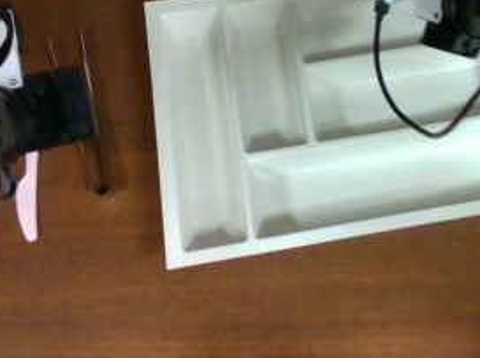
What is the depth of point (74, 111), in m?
0.71
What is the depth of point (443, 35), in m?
0.78
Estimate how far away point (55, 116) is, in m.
0.69
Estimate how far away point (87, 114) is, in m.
0.71
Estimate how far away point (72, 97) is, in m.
0.71
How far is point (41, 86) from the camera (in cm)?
68.6
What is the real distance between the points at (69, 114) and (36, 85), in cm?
4.1
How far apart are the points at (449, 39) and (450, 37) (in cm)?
0.2
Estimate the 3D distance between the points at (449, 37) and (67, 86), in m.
0.36
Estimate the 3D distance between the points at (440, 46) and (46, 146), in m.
0.37
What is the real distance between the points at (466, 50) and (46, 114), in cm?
39.2
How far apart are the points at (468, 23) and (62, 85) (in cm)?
36.8
